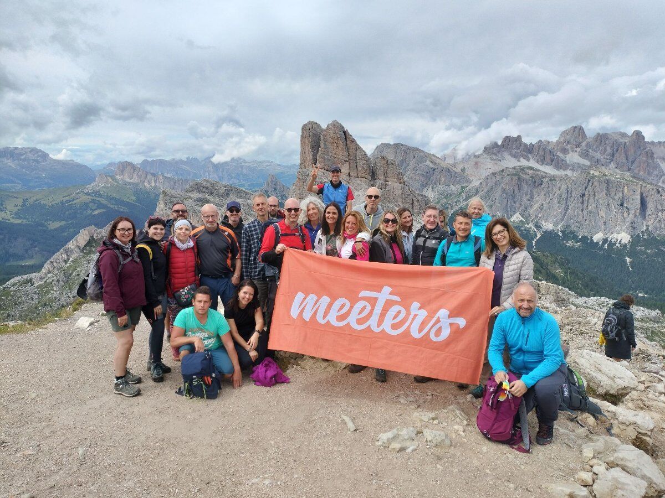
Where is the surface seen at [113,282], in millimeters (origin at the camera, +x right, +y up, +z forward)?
(-4434, -680, 6660)

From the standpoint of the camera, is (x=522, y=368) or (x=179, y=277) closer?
(x=522, y=368)

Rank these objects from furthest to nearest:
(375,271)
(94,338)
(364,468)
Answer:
(94,338) > (375,271) > (364,468)

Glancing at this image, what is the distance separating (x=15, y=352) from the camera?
10.3 metres

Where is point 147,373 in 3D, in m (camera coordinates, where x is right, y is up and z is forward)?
(-4.75, -3.20, 8.41)

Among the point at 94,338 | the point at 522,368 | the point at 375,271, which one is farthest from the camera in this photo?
the point at 94,338

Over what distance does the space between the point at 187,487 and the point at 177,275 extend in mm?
4489

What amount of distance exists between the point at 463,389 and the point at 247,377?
5012 millimetres

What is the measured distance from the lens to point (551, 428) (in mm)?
5672

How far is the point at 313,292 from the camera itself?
7664mm

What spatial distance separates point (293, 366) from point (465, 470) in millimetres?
4708

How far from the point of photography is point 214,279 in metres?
8.23

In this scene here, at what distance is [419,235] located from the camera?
26.4 ft

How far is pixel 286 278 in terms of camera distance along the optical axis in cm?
785

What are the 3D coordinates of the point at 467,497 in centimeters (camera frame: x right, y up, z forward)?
(185, -340, 450)

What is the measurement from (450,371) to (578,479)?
8.09 ft

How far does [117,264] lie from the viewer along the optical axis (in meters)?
6.75

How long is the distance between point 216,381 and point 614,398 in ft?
32.4

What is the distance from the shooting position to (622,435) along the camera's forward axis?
6469mm

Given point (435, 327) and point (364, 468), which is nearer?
point (364, 468)

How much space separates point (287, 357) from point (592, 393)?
800 centimetres

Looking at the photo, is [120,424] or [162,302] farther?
[162,302]

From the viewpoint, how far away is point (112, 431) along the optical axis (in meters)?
5.92
